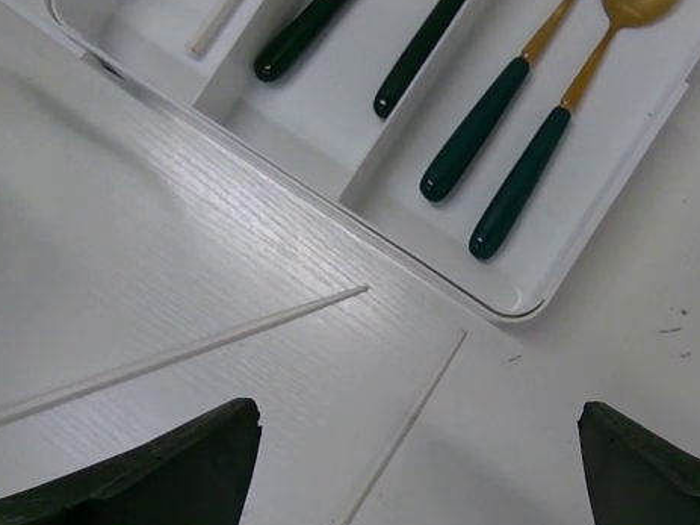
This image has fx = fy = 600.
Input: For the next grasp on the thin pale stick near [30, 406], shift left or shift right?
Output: From what I can see, left.
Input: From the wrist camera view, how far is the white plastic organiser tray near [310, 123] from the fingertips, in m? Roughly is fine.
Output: About 0.20 metres straight-line.
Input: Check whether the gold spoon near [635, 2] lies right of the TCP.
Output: yes
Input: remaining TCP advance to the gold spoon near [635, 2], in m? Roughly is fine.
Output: 0.23 metres.
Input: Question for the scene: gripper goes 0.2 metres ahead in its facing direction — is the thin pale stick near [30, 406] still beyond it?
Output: no
